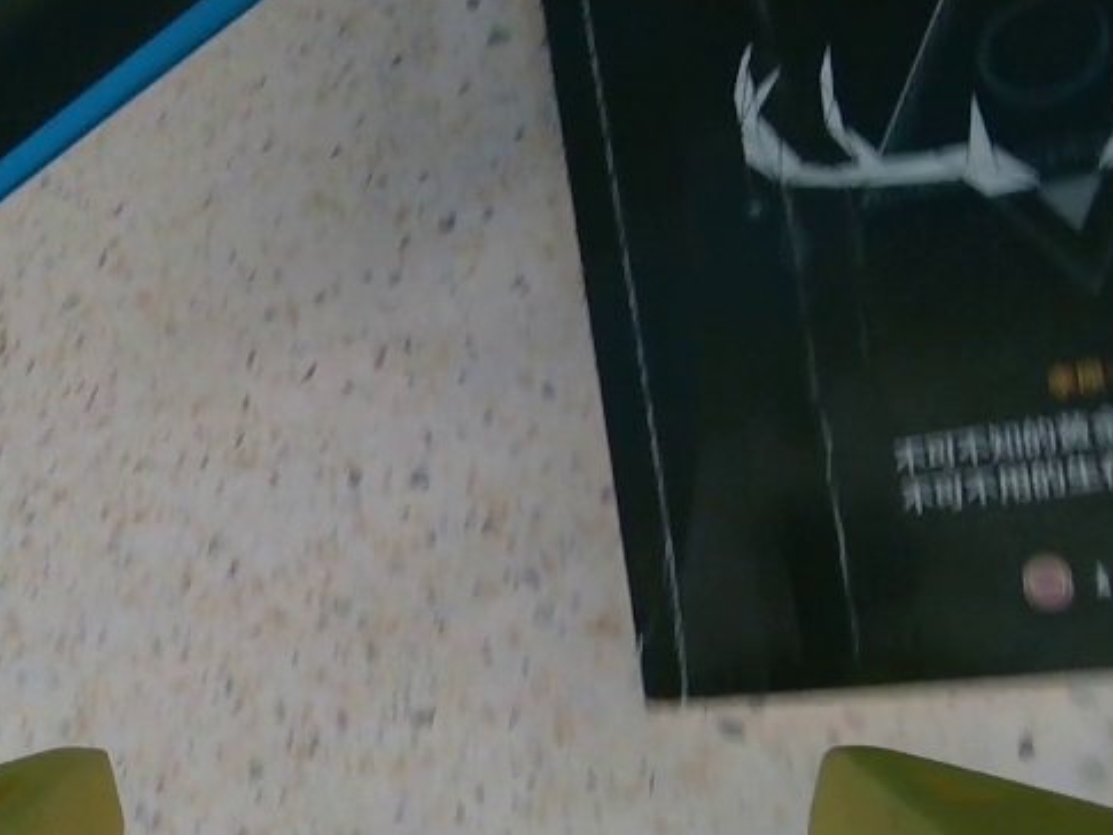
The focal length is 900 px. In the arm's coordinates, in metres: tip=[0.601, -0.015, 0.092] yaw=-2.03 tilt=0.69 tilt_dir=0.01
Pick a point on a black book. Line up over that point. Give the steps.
Black book: at (861, 292)
Spot straight below the gripper: (609, 705)
Gap right in the picture: about 0.046 m
Gap up in the picture: about 0.067 m
Picture right, in the arm's axes = (cos(yaw), sin(yaw)) = (cos(-2.03), sin(-2.03)) = (-0.443, -0.896)
Picture up, in the arm's axes = (-sin(yaw), cos(yaw)) = (0.896, -0.443)
Move = gap right * picture right + gap up * picture up = 0.046 * (-0.443, -0.896) + 0.067 * (0.896, -0.443) = (0.040, -0.071) m
New position = tip + move = (0.601, -0.015) + (0.040, -0.071) = (0.641, -0.086) m
Length of the move = sqrt(0.040^2 + (-0.071)^2) = 0.081 m
Already lined up (within 0.02 m)? 0.081 >= 0.02, so no
